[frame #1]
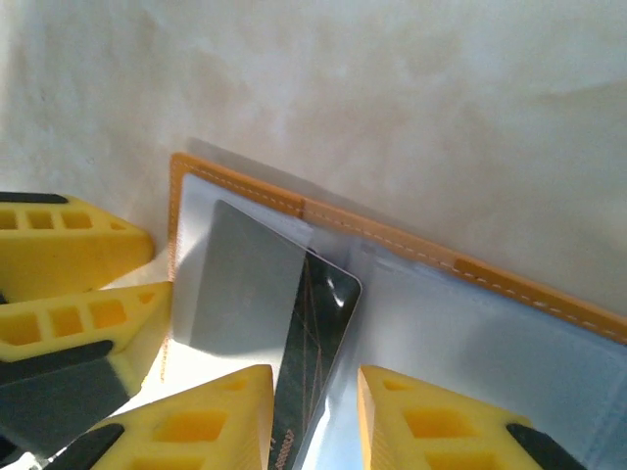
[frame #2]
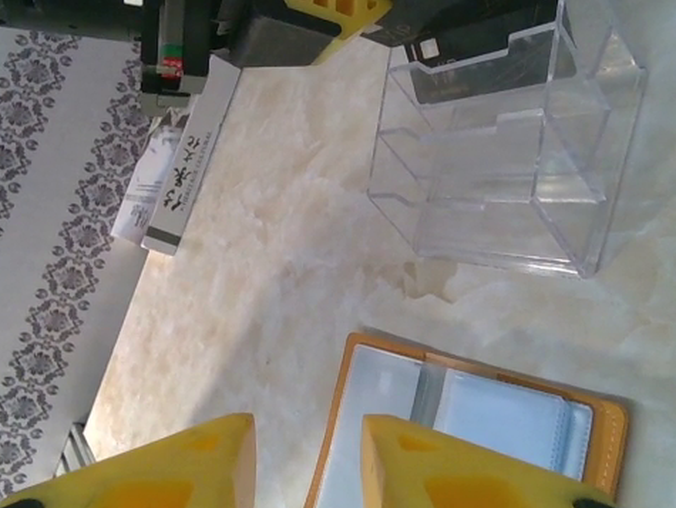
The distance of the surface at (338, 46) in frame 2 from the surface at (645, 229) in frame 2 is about 13.8 cm.
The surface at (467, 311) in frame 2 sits 27.6 cm from the camera.
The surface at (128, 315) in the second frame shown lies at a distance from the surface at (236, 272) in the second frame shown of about 28.7 cm.
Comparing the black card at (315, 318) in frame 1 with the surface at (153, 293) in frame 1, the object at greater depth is the surface at (153, 293) in frame 1.
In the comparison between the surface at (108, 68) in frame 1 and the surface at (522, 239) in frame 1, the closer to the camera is the surface at (522, 239) in frame 1.
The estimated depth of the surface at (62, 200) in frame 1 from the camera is 15.1 cm.
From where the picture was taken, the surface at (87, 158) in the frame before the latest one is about 18.6 cm away.
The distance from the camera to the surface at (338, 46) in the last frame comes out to 21.9 cm.
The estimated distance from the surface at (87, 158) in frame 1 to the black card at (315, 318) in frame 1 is 14.8 cm.
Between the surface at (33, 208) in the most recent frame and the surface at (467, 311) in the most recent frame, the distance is 63.0 cm.
